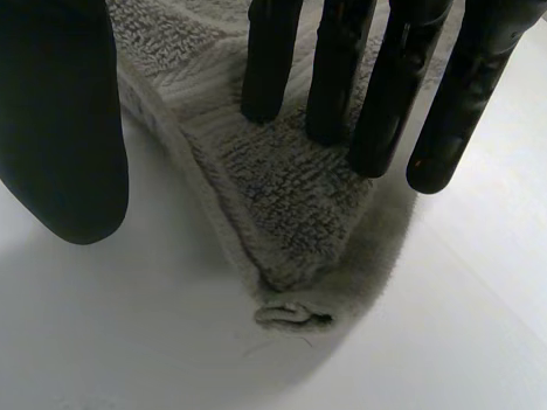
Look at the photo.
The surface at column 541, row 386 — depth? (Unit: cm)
Approx. 30.4 centimeters.

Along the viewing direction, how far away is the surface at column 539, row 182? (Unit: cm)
Approx. 40.9 centimeters.

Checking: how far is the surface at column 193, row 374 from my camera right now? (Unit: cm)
Approx. 24.5 centimeters.

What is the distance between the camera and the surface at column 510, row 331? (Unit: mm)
Approx. 319 millimeters.

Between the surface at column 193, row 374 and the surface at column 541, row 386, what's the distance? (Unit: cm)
Approx. 23.3 centimeters.

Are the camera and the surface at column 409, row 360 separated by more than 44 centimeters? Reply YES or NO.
NO.

